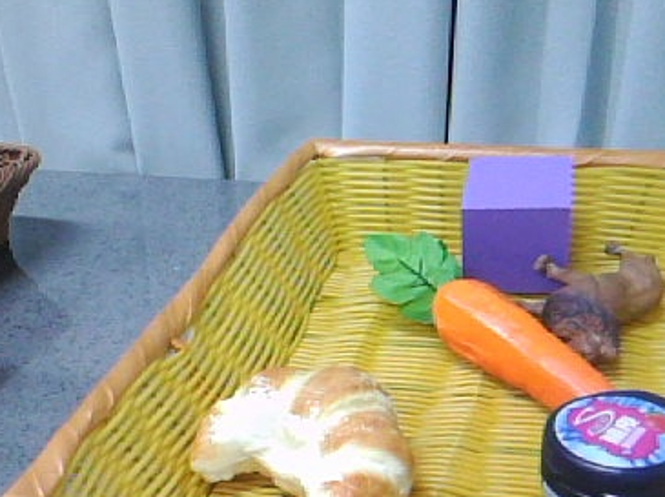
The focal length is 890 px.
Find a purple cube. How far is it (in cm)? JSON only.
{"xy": [518, 195], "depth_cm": 51.1}
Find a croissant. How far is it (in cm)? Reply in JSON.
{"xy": [319, 432], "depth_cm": 36.9}
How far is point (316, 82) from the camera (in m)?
0.750
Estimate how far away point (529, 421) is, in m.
0.440
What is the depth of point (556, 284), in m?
0.520
